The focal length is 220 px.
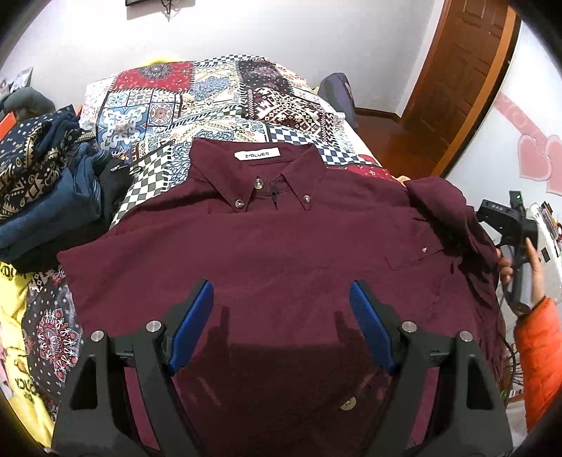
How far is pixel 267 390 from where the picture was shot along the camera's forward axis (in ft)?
0.368

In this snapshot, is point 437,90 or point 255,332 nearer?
point 255,332

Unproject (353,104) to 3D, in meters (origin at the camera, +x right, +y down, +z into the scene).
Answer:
(0.510, -0.873, 1.300)

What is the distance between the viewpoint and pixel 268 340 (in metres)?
0.148

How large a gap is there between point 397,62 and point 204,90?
5.743 ft

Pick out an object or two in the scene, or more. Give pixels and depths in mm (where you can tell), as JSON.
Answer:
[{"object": "patchwork quilt", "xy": [211, 94], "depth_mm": 445}, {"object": "large maroon button-up shirt", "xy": [266, 252], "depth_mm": 211}, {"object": "yellow garment", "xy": [13, 351]}, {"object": "door", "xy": [456, 70]}]

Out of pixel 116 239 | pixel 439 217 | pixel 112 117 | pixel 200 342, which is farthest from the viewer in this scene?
pixel 112 117

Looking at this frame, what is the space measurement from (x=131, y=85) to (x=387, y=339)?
0.680m

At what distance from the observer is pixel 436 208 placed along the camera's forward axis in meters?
0.272

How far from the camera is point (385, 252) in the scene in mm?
244

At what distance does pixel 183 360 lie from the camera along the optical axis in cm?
6.5

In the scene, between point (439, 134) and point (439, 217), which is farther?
point (439, 134)

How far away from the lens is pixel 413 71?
4.270 feet

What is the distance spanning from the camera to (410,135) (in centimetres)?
165.7

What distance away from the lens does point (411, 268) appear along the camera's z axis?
0.767 feet

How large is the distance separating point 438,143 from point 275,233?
190.1 centimetres

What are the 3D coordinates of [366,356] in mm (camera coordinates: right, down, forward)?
(68, 103, 140)

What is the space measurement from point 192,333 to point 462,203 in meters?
0.353
